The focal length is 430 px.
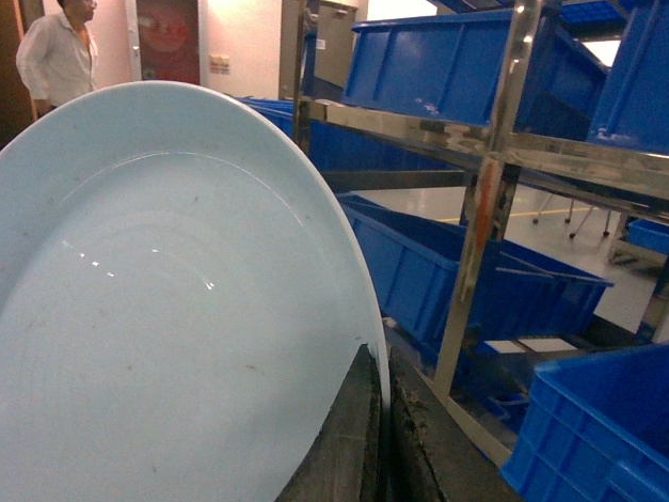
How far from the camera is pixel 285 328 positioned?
0.386ft

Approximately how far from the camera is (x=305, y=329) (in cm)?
10.5

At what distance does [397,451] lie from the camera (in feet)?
0.258

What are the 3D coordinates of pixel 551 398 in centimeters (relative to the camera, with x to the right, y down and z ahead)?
(21.9, 15.0, 42.7)

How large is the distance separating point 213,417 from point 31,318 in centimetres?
8.2

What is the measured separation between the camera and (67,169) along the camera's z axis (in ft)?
0.493

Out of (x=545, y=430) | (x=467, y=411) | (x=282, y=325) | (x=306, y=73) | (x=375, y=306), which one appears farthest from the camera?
(x=306, y=73)

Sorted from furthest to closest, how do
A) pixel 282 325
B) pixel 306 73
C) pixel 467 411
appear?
pixel 306 73, pixel 467 411, pixel 282 325

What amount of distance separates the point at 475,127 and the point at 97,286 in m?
0.599

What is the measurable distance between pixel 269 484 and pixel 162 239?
7.9cm

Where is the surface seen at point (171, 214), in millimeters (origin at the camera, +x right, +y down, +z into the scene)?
(-52, -12, 138)

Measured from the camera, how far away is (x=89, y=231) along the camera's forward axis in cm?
15.0

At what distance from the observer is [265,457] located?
0.364ft

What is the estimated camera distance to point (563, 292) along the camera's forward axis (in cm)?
108.7

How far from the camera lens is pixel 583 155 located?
0.500 meters

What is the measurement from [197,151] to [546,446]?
45.8 cm

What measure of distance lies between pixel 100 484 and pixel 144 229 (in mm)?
78

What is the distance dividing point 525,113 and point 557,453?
44.3 centimetres

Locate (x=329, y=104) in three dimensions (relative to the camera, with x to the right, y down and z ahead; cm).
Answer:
(-1.3, -32.3, 95.3)

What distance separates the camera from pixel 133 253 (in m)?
0.140

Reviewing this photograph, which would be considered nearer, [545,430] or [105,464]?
[105,464]

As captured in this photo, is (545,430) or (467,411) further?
(467,411)

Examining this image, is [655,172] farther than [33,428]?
Yes
